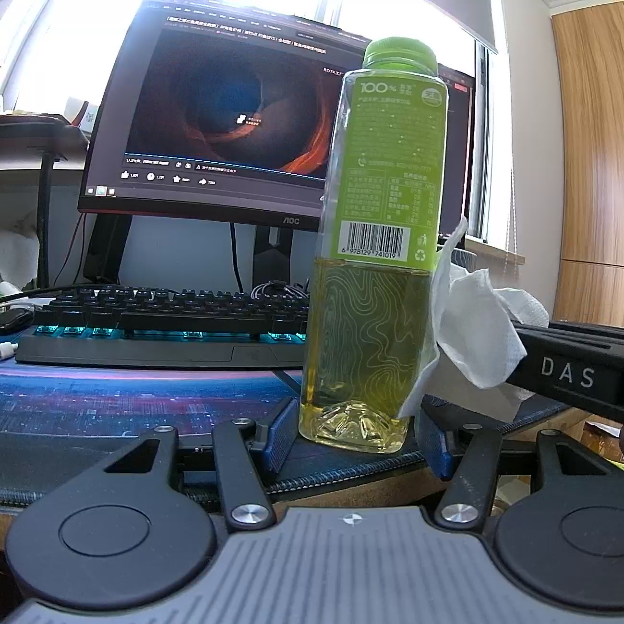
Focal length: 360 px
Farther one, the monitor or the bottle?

The monitor

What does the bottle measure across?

4.8 centimeters

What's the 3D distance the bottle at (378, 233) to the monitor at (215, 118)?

39.6 centimeters

